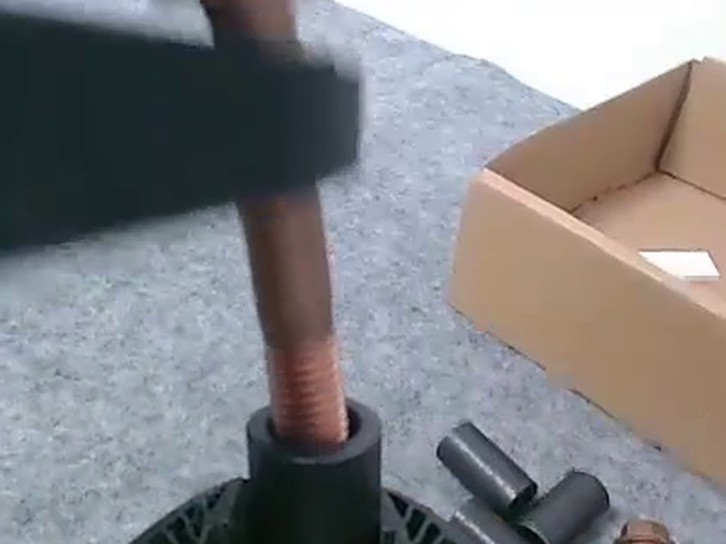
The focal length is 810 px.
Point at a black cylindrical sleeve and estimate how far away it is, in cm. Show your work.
Pixel: (312, 532)
Edges: (251, 533), (381, 533)
Size in the image = 381 - 251 = 130 px
Physical size ≈ 2.0 cm
Distance = focal length · physical size / size in the image = 810 · 2.0 / 130 = 12.5 cm
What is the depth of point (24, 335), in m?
0.33
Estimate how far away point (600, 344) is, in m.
0.31
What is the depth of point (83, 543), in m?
0.27
